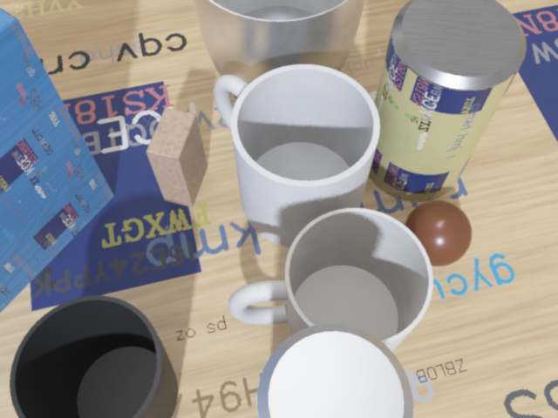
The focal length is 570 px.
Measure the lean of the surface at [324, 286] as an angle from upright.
90°
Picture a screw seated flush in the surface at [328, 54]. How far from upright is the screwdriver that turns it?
87°
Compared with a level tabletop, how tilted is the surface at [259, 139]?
90°
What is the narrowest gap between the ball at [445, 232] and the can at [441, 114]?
1 centimeter
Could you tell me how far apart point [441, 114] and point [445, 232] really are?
7 centimeters
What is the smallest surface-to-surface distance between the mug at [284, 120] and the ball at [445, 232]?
3 centimeters
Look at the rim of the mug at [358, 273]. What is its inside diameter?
7 centimeters
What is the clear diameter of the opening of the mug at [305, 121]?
7 centimeters
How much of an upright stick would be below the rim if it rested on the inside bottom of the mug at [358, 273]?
7 centimeters
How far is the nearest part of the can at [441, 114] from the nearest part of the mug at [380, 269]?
5 centimeters
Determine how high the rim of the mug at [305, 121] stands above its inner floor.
7 centimeters
